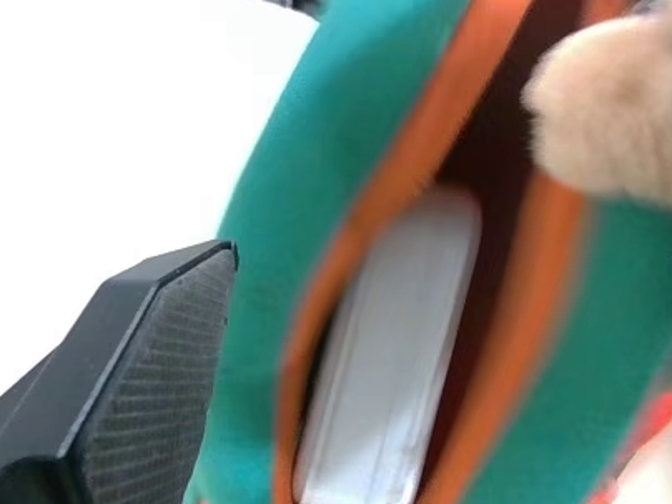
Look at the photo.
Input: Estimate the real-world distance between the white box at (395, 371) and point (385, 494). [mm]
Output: 24 millimetres.
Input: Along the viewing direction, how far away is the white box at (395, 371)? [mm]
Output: 124 millimetres.
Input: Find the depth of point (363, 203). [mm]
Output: 116 millimetres.
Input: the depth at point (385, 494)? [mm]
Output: 127 millimetres.
